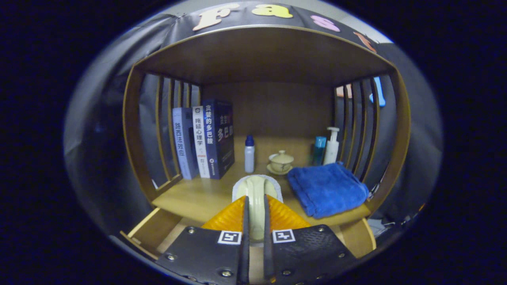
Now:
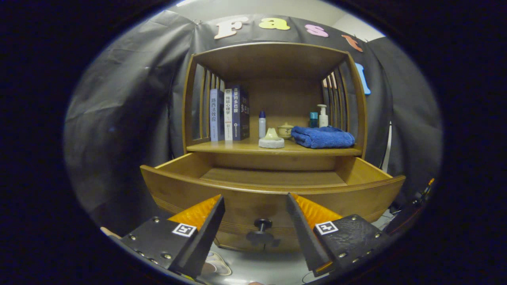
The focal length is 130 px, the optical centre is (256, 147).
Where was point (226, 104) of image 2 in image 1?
[197, 131]
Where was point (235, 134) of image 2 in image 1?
[213, 172]
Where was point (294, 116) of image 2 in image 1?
[293, 137]
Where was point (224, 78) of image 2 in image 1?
[199, 83]
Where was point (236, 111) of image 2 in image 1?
[210, 141]
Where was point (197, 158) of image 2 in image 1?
[167, 215]
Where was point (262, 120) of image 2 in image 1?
[249, 150]
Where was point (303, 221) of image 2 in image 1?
on the gripper
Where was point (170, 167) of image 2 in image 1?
[145, 235]
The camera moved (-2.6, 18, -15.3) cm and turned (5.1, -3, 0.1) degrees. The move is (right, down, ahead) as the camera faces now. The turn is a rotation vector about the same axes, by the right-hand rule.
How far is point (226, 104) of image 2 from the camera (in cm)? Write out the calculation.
Same point in image 1: (197, 131)
Lens distortion: too large to triangulate
Estimated depth ≈ 50.0 cm
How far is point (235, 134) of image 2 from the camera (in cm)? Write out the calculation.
Same point in image 1: (213, 172)
Lens distortion: too large to triangulate
Estimated depth ≈ 52.2 cm
